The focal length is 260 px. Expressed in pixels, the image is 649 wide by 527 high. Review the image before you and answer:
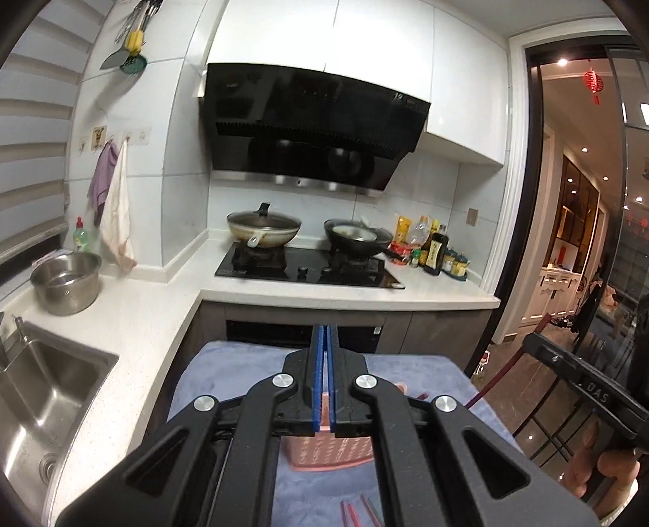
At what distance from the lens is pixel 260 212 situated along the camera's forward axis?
39.65 inches

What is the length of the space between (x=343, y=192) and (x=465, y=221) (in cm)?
75.5

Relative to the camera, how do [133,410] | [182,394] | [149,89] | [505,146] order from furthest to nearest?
[505,146] → [149,89] → [182,394] → [133,410]

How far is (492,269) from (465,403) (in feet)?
2.865

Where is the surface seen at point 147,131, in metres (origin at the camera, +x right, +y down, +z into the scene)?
(-0.552, -0.413, 0.571)

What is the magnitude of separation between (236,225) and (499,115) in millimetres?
1400

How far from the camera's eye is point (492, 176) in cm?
111.1

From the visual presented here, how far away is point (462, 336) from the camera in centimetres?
108.8

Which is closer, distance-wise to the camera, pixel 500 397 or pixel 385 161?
pixel 385 161

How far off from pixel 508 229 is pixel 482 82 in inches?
30.37

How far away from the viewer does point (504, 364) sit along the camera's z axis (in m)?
1.770

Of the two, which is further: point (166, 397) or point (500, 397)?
point (500, 397)

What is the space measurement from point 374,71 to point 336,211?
0.766m

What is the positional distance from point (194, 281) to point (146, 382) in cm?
48.3

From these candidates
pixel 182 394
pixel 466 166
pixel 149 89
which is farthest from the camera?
pixel 466 166

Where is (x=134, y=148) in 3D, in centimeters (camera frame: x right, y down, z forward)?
(-60.2, -36.5, 57.8)

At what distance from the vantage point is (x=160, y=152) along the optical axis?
0.607m

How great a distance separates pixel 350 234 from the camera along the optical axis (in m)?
1.185

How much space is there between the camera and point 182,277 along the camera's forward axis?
0.813 meters

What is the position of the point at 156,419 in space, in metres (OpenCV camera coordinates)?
(-0.351, 0.326, 0.371)

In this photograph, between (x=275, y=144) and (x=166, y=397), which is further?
(x=275, y=144)

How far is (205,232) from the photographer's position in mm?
1205

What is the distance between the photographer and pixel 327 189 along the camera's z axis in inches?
51.94
